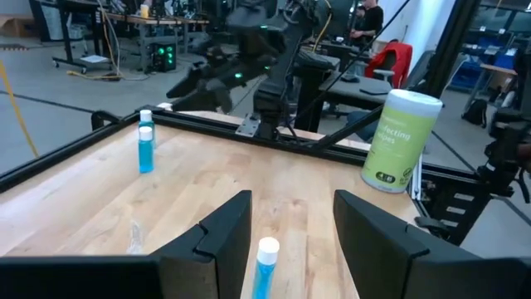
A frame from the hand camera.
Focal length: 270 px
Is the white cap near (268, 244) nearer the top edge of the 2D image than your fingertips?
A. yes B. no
B
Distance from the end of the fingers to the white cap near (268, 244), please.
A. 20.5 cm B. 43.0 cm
A
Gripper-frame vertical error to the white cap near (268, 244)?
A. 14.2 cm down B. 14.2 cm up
A
